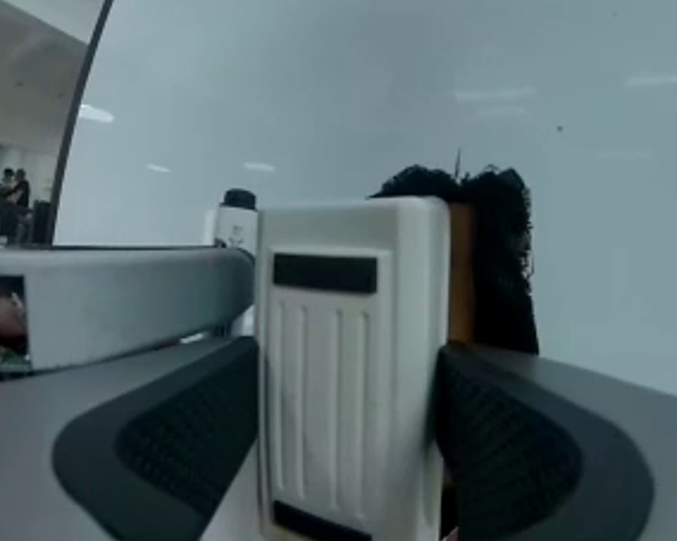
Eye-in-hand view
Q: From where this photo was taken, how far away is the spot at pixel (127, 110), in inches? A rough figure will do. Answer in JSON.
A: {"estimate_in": 10}
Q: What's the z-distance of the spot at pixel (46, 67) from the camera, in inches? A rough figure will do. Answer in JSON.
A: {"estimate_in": 134}
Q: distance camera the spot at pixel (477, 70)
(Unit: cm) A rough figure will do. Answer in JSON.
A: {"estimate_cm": 14}
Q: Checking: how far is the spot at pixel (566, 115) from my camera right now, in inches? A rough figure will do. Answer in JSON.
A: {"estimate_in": 5}
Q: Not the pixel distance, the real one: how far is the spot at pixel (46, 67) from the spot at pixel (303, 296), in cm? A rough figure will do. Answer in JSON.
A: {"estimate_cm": 558}
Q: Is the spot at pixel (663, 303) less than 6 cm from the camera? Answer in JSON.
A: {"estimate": false}
